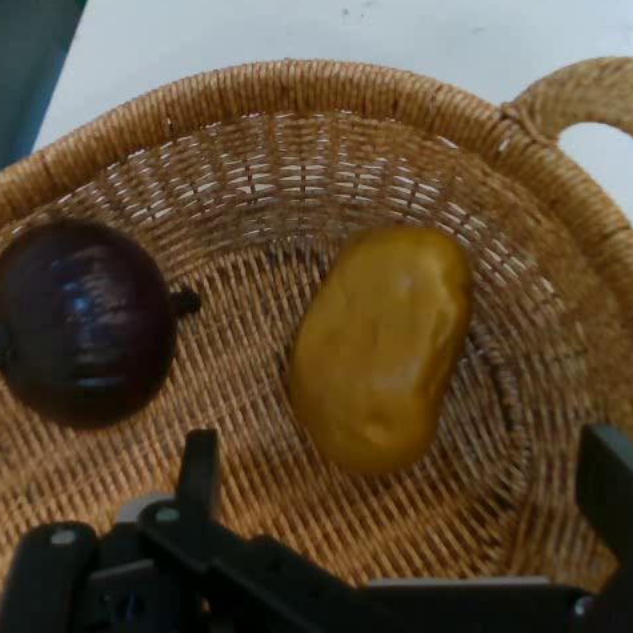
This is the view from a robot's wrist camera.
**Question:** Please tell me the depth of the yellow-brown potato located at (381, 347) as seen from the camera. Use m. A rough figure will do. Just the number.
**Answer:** 0.28

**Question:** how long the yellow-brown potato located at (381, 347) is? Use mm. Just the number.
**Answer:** 91

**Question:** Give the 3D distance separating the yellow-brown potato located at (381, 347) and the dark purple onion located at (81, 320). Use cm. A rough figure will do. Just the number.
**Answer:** 11

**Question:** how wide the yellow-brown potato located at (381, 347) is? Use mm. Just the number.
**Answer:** 56

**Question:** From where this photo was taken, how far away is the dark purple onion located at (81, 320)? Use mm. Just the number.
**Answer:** 285

